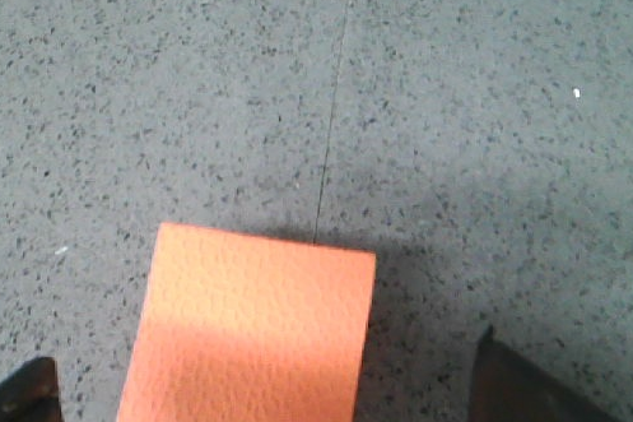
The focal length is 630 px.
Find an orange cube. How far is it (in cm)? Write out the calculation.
Pixel: (240, 388)
Edge pixels: (136, 340), (358, 373)
Span in the image = sqrt((358 - 136)**2 + (373 - 340)**2) = 224 px
Real span ~ 5.8 cm
Depth = focal length * real span / span in the image = 630 * 5.8 / 224 = 16.3 cm
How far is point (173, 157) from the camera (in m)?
0.246
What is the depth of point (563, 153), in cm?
23.4
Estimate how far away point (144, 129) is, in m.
0.250
